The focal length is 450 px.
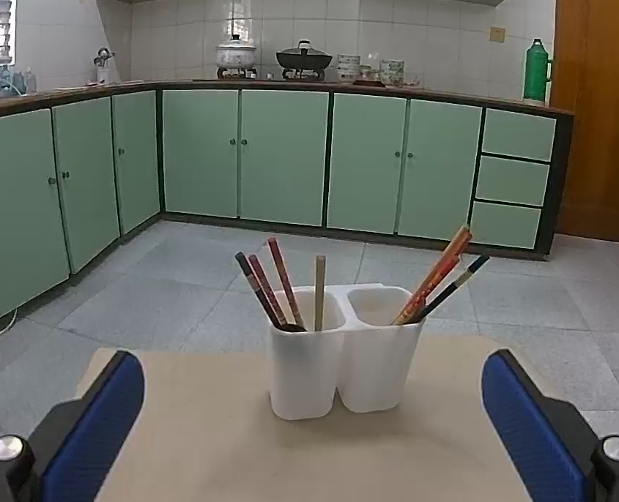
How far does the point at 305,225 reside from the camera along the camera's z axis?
2355 millimetres

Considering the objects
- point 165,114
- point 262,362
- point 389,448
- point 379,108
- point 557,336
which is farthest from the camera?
point 165,114

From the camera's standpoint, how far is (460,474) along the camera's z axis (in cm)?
37.5

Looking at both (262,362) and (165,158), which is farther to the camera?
(165,158)

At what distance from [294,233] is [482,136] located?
3.561 ft

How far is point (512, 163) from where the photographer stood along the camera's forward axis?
199.3 centimetres

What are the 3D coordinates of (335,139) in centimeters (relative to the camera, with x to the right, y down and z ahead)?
(12.5, -54.4, 214.7)

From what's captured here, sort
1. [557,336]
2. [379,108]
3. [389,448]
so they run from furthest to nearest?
[379,108]
[557,336]
[389,448]

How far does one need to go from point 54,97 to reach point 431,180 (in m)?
1.72

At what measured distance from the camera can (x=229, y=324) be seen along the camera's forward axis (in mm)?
1539

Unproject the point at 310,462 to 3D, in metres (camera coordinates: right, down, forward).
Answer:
(0.001, 0.200, 0.392)

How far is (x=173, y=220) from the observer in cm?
249.3

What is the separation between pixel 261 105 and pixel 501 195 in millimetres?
1272

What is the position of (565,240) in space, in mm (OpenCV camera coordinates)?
(1587, -56, 2476)

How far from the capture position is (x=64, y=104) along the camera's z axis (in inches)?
58.90

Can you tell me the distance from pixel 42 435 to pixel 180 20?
3047 mm

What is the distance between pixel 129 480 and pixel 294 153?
2.00m

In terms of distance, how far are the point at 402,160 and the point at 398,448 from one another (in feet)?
6.08

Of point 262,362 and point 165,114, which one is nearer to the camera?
point 262,362

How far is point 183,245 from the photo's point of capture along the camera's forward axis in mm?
2171

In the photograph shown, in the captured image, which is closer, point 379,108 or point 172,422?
point 172,422

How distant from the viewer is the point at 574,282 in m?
1.91

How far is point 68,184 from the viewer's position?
1598 millimetres
